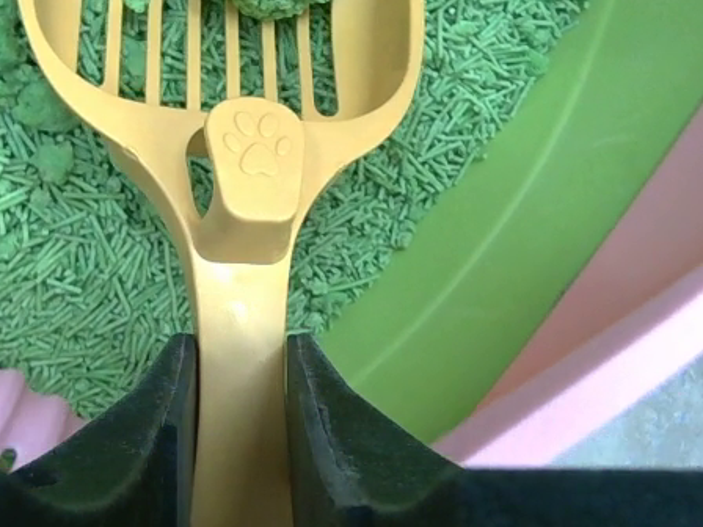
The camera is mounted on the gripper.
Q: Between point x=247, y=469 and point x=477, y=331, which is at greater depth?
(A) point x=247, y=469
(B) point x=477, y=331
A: (B)
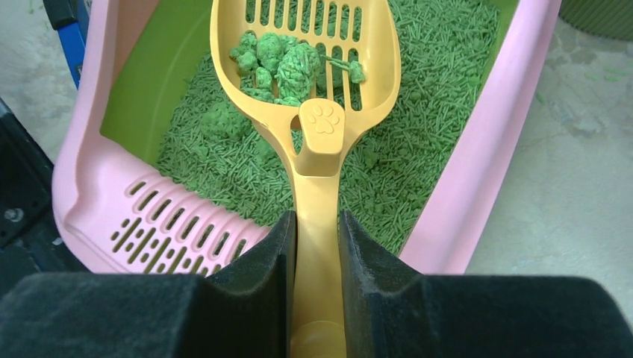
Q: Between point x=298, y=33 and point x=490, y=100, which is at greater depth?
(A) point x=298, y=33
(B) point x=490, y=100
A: (A)
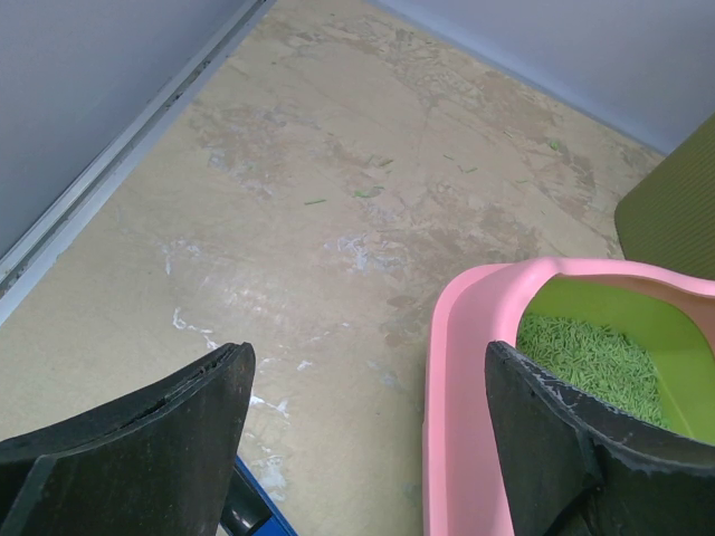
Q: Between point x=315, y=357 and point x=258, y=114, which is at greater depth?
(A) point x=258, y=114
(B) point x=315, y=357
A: (A)
